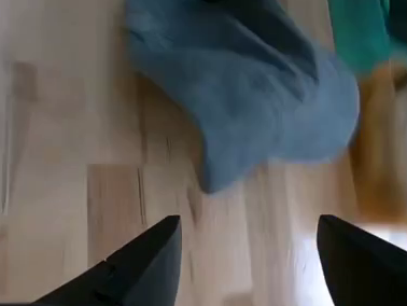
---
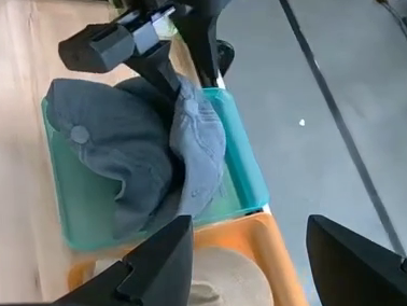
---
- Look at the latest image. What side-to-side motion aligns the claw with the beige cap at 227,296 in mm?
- left 5 mm
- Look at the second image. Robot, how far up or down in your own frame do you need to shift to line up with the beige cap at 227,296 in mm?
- down 209 mm
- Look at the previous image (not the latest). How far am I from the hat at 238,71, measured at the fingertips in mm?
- about 152 mm
